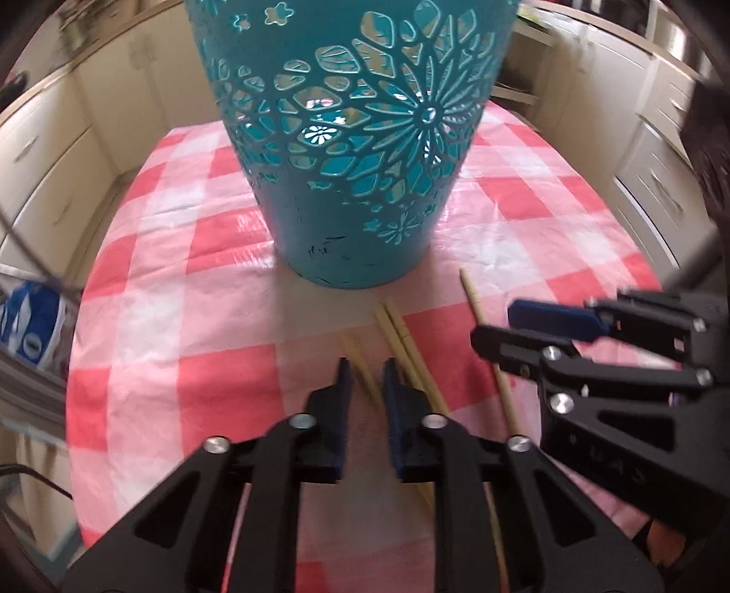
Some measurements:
the teal cut-out utensil holder at (347,205)-to-point at (152,252) depth gap:
6.5 cm
distance the teal cut-out utensil holder at (347,205) to the point at (292,100):
4.5 cm
depth of the point at (136,189):
20.5 cm
the single chopstick at (475,306) z-depth:
15.1 cm
the pink checked tablecloth at (183,256) camera distance:
16.4 cm
